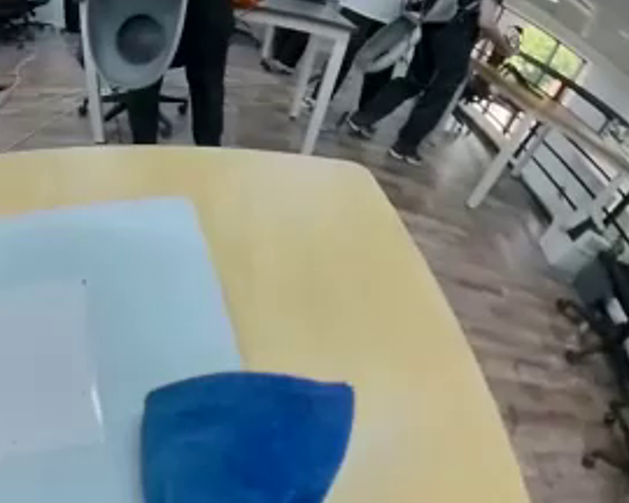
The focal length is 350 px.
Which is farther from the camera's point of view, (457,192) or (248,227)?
(457,192)

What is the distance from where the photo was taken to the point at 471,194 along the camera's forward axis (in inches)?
105.35

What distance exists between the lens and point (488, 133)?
4.047m

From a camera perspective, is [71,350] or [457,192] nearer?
[71,350]

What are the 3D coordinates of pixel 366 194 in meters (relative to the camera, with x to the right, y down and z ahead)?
(0.064, -0.070, 0.455)

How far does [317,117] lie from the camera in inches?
75.84

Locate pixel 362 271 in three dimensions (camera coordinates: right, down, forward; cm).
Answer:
(4.5, 1.8, 34.5)

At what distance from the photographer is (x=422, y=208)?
2232mm

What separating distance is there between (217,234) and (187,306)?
15.6 cm

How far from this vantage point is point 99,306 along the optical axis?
0.524 ft

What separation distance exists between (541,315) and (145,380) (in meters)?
2.214

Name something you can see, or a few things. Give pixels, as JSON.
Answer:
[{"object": "cloth", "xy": [236, 459]}]

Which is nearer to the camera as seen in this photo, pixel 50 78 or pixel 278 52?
pixel 50 78

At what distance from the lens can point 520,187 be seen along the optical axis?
3.276m

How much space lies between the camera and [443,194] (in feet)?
8.168

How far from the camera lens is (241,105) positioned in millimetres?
2578

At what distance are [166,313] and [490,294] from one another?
1.931 m

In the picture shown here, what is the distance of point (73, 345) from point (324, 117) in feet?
9.598
